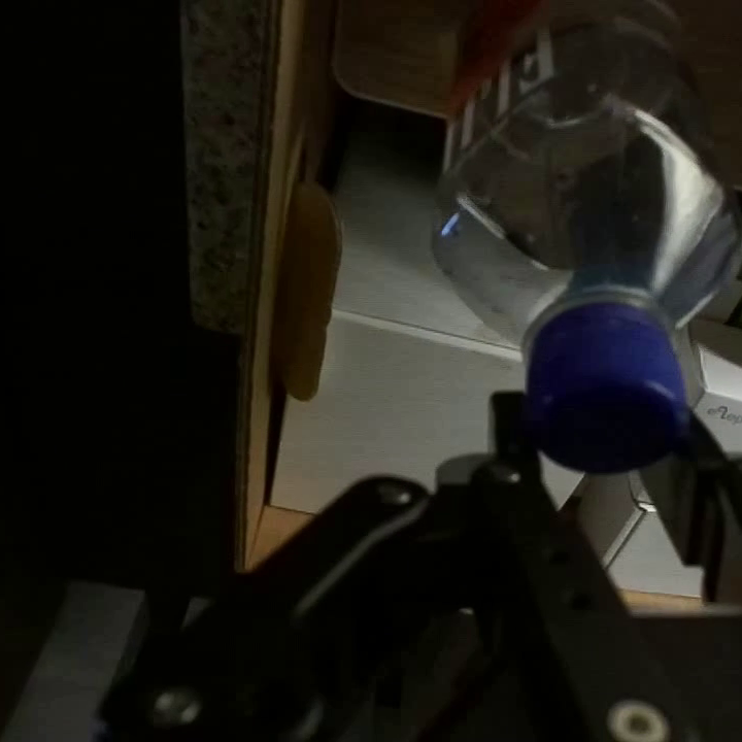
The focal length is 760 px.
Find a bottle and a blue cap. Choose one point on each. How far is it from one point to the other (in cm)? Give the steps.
Bottle: pixel (589, 233), depth ≈ 18.1 cm
Blue cap: pixel (603, 398), depth ≈ 15.0 cm
Gap across the image ≈ 3.9 cm
Depth gap = 18.1 − 15.0 = 3.1 cm
Straight-line distance = √(gap across the image² + depth gap²) = √(3.9² + 3.1²) = 5.0 cm
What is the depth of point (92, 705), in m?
2.76
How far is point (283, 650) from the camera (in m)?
0.09
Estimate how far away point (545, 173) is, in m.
0.19
